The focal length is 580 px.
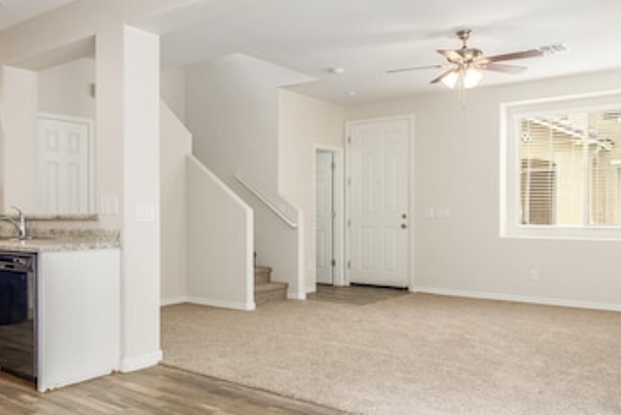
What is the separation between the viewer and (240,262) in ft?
21.4

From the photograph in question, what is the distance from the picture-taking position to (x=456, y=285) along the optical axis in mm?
8040

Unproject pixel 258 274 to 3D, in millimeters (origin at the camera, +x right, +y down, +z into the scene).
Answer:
(-674, 843, 7318)

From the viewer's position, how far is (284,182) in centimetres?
759

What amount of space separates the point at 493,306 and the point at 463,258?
986 mm

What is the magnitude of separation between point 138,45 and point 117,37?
152mm

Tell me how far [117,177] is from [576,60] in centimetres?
499

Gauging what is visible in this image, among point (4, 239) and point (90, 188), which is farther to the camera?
point (90, 188)

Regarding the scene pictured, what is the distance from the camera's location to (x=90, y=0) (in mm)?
4066

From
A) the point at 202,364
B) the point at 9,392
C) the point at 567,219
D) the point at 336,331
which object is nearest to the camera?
the point at 9,392

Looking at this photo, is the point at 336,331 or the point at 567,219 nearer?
the point at 336,331

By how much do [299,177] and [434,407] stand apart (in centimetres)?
478

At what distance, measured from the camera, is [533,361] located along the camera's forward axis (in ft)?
15.1

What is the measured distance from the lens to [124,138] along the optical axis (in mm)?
3881

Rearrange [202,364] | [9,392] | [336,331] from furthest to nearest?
[336,331] > [202,364] > [9,392]

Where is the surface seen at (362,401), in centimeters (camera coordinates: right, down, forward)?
(28, 112, 345)

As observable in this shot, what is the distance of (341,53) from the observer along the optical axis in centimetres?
595

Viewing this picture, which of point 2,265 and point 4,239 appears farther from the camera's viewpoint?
point 4,239

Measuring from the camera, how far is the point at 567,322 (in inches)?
245

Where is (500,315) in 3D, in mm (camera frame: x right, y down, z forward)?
(1948, 1136, 6523)

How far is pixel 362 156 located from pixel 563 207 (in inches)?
104

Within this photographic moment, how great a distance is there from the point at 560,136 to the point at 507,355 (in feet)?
12.5

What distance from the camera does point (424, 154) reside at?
825 cm
